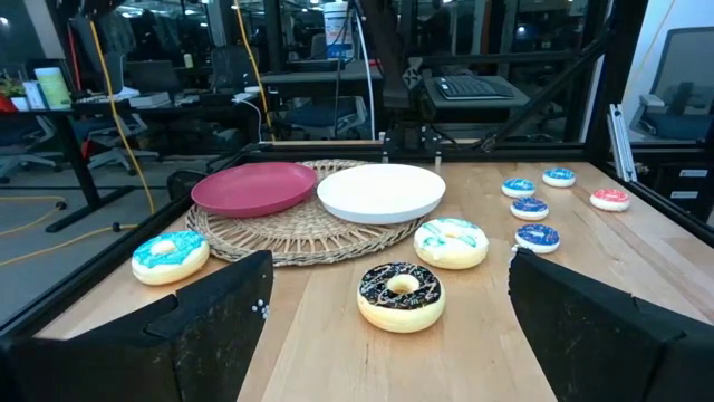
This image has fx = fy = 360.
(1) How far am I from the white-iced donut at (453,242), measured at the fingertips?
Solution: 307 mm
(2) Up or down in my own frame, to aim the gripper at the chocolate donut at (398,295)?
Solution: down
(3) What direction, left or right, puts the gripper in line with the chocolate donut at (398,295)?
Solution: right
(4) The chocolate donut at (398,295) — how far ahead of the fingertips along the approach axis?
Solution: 183 mm
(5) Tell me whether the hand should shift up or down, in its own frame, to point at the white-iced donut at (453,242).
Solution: down
